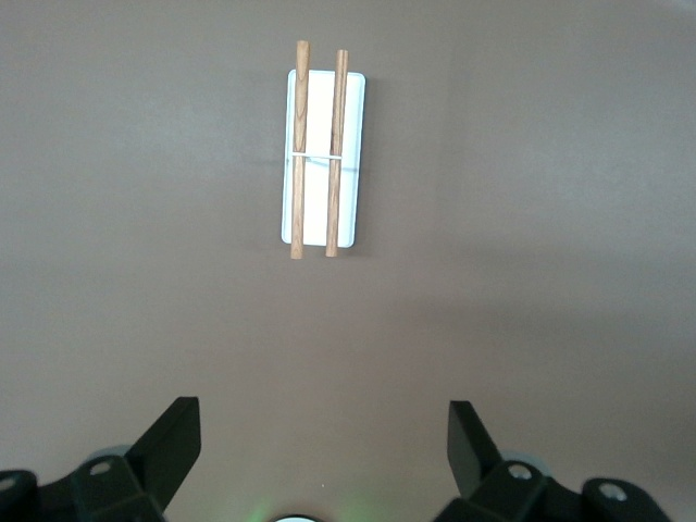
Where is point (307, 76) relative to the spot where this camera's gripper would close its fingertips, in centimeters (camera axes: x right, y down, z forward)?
(-3.8, -27.0, 29.7)

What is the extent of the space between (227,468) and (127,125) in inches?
21.83

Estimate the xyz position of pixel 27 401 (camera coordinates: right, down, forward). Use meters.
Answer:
(-0.526, 0.221, 0.679)

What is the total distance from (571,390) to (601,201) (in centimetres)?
28.9

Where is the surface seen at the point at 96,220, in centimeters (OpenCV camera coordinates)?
(-38.1, -6.8, 62.4)

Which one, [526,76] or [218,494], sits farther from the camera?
[218,494]

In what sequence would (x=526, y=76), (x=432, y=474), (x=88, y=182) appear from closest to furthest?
(x=526, y=76) < (x=88, y=182) < (x=432, y=474)

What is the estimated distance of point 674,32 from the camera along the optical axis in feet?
1.823

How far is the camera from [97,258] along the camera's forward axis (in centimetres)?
63.4

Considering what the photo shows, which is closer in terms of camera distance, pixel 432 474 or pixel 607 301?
pixel 607 301

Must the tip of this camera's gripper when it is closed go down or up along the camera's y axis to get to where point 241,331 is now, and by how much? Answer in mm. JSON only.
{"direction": "down", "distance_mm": 38}

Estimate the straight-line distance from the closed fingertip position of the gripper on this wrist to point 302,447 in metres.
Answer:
0.568

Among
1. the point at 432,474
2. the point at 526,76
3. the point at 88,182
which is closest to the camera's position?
the point at 526,76

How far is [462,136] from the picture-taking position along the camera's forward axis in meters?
0.588

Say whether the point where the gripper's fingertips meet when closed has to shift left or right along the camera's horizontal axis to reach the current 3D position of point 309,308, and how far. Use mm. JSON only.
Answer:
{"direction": "left", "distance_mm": 53}

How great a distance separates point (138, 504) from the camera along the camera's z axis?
0.280 feet

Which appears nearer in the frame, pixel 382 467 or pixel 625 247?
pixel 625 247

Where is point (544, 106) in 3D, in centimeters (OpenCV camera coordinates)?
(26.6, -22.0, 57.7)

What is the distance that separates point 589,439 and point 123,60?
895mm

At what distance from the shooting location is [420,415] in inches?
26.04

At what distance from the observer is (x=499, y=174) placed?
59.5 cm

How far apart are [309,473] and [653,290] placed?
600mm

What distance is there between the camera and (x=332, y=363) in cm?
65.2

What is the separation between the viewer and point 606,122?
0.578m

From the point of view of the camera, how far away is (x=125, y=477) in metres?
0.101

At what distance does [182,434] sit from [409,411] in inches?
22.50

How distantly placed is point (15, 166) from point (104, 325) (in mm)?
265
